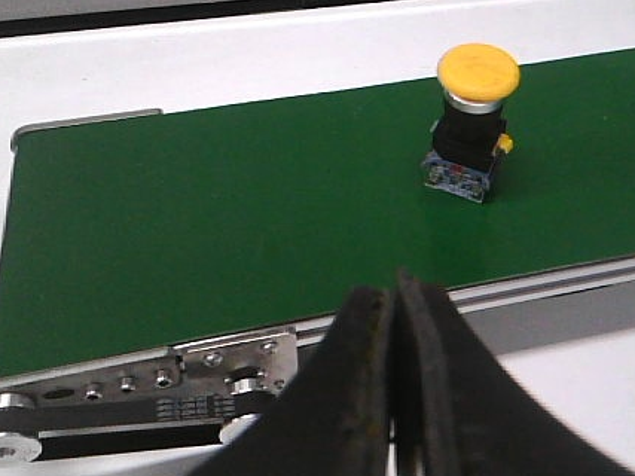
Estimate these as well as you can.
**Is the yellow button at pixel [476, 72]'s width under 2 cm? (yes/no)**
no

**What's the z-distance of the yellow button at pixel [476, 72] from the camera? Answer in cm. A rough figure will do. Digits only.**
32

